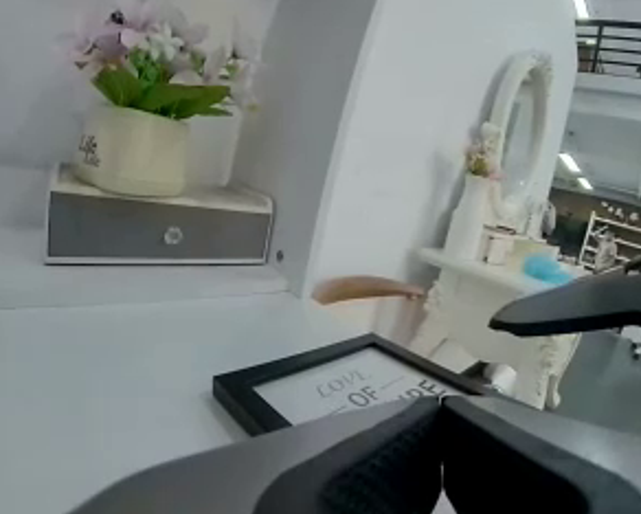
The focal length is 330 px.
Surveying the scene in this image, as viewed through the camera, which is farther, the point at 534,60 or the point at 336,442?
the point at 534,60

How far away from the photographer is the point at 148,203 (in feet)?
1.078

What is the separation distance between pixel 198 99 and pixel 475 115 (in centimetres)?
88.8

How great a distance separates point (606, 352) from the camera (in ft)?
7.127

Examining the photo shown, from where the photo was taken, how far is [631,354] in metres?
2.104

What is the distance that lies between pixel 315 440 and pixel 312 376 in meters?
0.154

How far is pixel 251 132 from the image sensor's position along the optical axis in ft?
1.599

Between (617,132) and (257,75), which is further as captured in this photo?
(617,132)

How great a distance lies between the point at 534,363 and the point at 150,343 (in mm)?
761

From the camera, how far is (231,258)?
406 millimetres

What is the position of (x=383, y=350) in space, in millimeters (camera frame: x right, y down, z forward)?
(50, 79, 273)

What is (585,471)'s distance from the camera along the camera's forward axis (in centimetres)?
4.9

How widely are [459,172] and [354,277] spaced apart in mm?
503

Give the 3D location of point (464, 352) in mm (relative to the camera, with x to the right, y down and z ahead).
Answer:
(398, 284, 875)

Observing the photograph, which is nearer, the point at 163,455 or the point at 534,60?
the point at 163,455

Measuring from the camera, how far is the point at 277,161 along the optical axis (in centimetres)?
42.9

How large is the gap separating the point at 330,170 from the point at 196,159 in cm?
24.4

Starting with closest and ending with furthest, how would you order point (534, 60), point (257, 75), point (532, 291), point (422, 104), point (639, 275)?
point (639, 275) < point (257, 75) < point (532, 291) < point (422, 104) < point (534, 60)

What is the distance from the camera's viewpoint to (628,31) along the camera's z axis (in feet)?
7.338

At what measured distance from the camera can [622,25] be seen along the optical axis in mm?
2237

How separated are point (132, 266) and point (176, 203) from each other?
77 millimetres

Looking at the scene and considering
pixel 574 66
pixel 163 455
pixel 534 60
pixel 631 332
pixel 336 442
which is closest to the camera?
pixel 336 442

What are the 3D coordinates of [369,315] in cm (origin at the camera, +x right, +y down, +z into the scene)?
(12.6, 15.6, 88.1)
